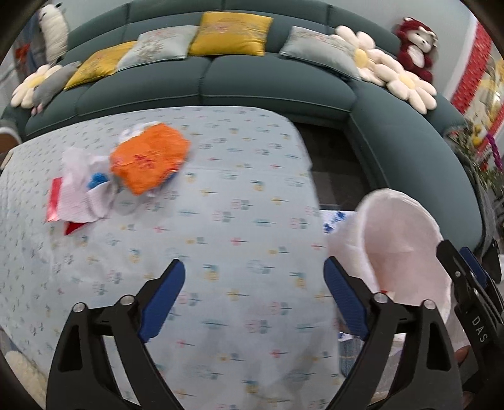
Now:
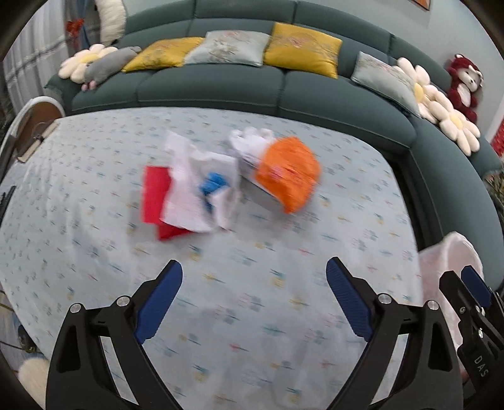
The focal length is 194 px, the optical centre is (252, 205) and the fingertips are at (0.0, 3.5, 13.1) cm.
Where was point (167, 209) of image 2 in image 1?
[59, 209]
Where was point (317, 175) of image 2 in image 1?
[186, 153]
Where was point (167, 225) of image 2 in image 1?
[66, 222]
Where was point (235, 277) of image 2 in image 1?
[106, 256]
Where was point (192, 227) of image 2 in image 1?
[78, 220]
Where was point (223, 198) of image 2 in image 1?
[97, 193]
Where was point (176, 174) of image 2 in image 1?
[66, 181]
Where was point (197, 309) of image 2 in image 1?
[84, 285]
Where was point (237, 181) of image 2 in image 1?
[113, 176]
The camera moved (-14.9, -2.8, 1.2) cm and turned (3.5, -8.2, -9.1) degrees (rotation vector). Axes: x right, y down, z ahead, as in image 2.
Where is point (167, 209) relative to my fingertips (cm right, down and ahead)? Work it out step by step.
Same point in image 1: (59, 209)
Lens distortion: too large to triangulate
Estimated depth: about 18.8 cm
Right of the camera: about -8.9 cm
Down from the camera: about 0.5 cm
Offset = (right, down, depth) - fingertips = (-8.9, 0.5, 18.8) - (0.0, 3.5, 13.1) = (-8.9, -3.0, 5.7) cm
Between the fingers? no
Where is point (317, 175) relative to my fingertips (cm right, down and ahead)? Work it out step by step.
Same point in image 1: (186, 153)
Lens distortion: too large to triangulate
Estimated depth: about 28.6 cm
Right of the camera: about 10.1 cm
Down from the camera: about -4.6 cm
Offset = (right, down, depth) - fingertips = (10.1, -4.6, 28.6) - (0.0, 3.5, 13.1) = (10.1, -8.1, 15.5) cm
Between the fingers? no
